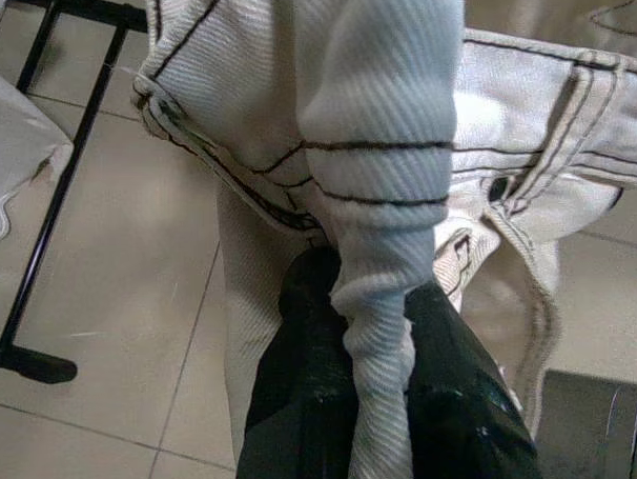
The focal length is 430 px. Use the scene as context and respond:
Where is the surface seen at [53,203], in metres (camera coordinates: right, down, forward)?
(-0.491, -0.066, 0.794)

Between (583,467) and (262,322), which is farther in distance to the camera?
(583,467)

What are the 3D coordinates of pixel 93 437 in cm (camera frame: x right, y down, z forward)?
(-39.0, 34.3, 73.8)

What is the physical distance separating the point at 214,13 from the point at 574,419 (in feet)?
1.007

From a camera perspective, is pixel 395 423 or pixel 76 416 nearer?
pixel 395 423

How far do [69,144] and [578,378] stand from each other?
2.791ft

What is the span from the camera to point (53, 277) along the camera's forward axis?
2.523 ft

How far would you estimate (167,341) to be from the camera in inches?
29.60

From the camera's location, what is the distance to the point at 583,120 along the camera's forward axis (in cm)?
11.7

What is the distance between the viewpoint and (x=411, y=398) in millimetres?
56

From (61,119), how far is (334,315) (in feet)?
3.112

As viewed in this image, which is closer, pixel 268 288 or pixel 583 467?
pixel 268 288

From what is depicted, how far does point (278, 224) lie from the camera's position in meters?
0.090

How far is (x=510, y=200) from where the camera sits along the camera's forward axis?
13.0 centimetres

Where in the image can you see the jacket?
[382, 303]

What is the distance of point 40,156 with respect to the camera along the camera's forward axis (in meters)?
0.767

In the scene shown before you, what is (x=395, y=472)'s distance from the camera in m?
0.054

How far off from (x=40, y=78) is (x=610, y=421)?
40.64 inches
